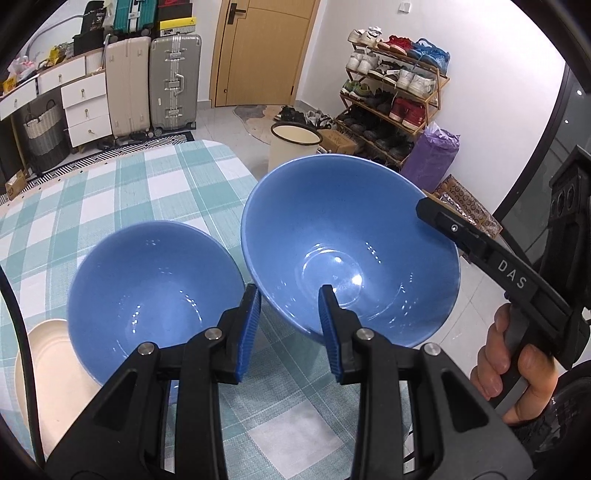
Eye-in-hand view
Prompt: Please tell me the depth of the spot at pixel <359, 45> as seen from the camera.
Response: 1.28 m

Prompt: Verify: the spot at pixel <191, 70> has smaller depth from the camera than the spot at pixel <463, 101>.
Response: no

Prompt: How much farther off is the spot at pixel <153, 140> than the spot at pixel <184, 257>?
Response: 1.26 m

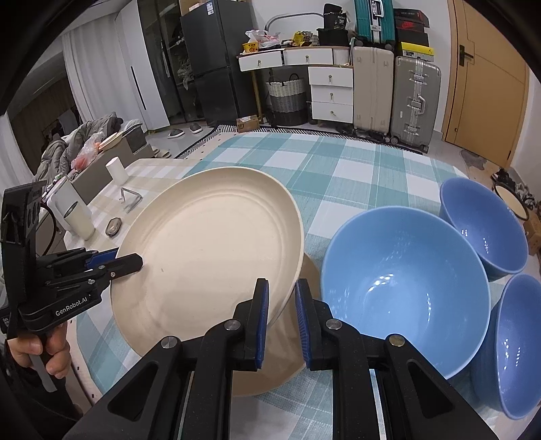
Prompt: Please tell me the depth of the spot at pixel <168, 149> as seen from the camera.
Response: 2.05 m

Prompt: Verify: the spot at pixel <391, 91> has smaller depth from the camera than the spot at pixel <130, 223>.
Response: no

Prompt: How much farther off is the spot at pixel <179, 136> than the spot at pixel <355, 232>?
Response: 2.08 m

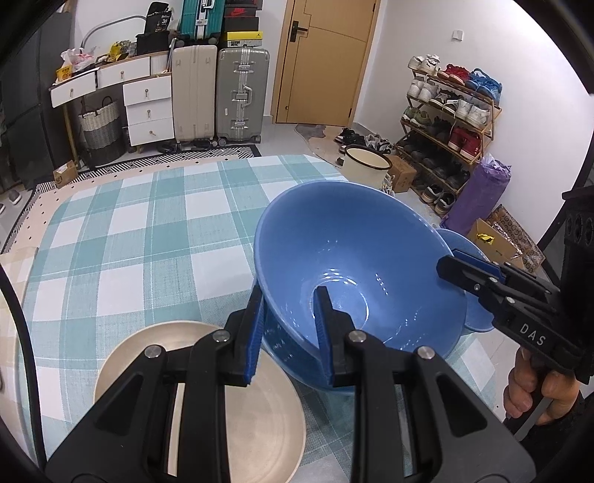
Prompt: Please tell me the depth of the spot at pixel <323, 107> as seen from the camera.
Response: 2.40 m

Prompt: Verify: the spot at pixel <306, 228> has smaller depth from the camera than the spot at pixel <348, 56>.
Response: yes

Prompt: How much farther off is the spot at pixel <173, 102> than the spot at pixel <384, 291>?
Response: 1.15 m

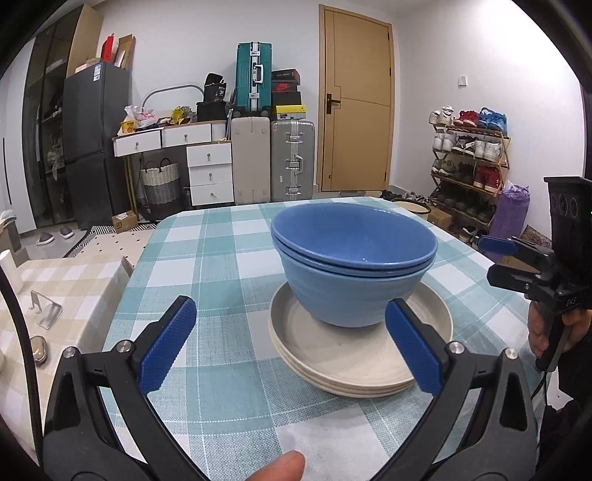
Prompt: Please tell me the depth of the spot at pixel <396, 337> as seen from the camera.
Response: 0.09 m

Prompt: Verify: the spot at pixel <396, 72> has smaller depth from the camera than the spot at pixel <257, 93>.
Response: no

